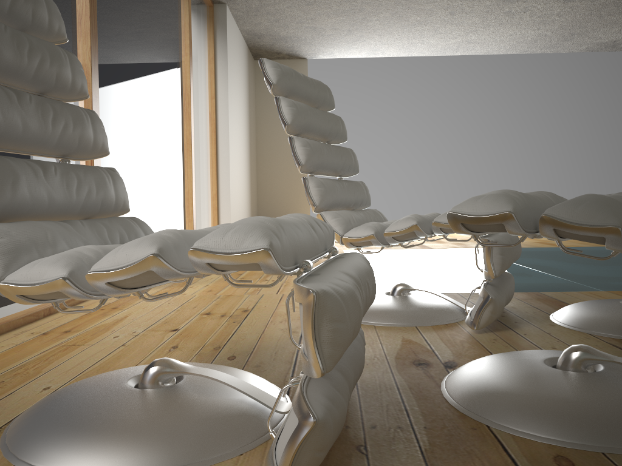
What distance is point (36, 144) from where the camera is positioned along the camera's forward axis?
1143 millimetres

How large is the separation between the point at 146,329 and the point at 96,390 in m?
0.80

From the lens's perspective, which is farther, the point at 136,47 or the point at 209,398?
the point at 136,47

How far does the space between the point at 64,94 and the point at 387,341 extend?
1.12 meters

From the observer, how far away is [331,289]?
0.78 meters

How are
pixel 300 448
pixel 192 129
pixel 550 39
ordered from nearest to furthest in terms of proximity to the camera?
1. pixel 300 448
2. pixel 192 129
3. pixel 550 39

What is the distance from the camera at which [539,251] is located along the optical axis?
4.45 meters

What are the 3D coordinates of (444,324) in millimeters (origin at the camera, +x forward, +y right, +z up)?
(1836, 457, -367)

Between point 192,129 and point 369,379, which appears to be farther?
point 192,129

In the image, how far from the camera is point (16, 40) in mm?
1142

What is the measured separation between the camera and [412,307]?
1.90 m

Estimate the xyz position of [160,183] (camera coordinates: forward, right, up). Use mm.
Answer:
(3622, -1015, 224)

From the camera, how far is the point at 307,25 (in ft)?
20.0

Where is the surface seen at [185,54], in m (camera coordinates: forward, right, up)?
(4.35, -1.01, 1.31)

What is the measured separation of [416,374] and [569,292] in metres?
1.46

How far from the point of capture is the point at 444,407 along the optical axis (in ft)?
3.57

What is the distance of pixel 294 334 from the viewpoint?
5.66 ft

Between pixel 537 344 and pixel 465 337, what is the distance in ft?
0.67

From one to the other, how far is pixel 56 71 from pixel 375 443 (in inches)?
41.9

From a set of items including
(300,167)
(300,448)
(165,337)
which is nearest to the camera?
(300,448)

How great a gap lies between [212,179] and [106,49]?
8.54 feet

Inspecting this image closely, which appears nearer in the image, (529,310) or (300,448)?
(300,448)

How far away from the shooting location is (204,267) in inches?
31.1
